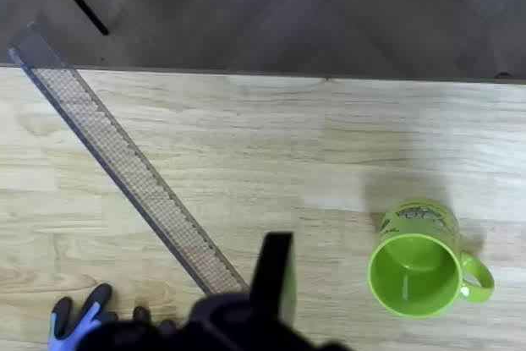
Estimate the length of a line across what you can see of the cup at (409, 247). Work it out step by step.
True span: about 10.5 cm
Edges: (387, 213), (447, 307)
Span in the image = sqrt((447 - 387)^2 + (307 - 213)^2) = 112 px
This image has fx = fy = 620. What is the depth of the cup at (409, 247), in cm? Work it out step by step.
Depth = focal length * true span / span in the image = 620 * 10.5 / 112 = 58.1 cm
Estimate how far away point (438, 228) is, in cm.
56.6
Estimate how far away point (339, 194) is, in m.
0.647
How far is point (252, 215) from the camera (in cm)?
67.1
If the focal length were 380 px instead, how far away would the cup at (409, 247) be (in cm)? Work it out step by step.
Depth = focal length * true span / span in the image = 380 * 10.5 / 112 = 35.6 cm
